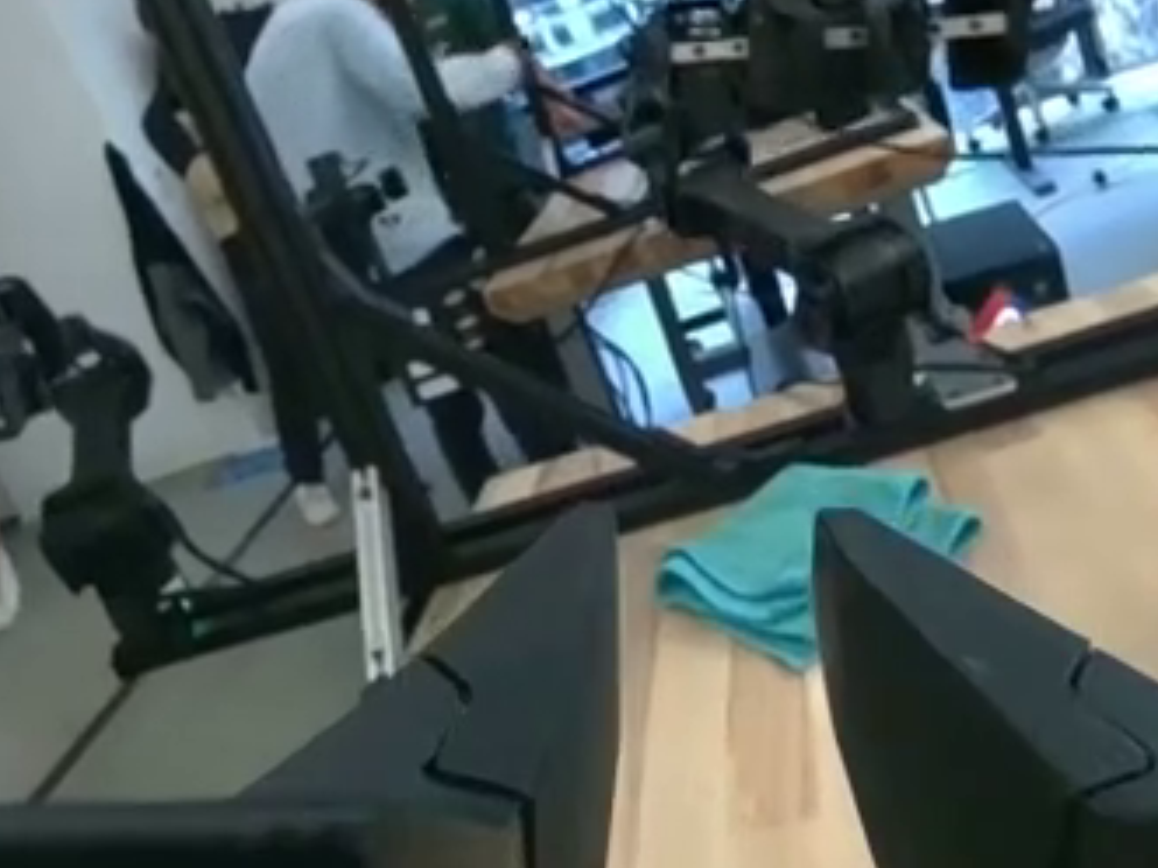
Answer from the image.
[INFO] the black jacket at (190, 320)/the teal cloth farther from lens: black jacket
